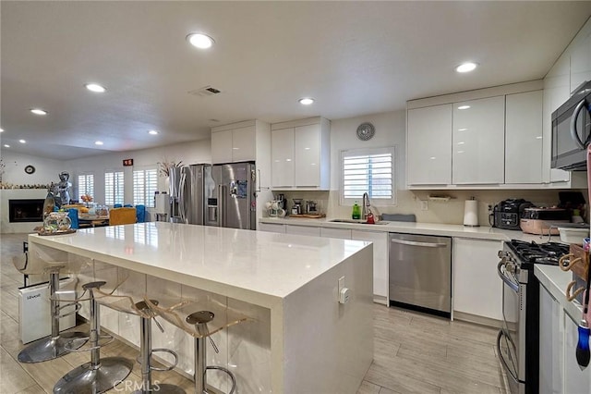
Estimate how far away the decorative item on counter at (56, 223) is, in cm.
232.8
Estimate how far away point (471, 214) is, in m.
3.051
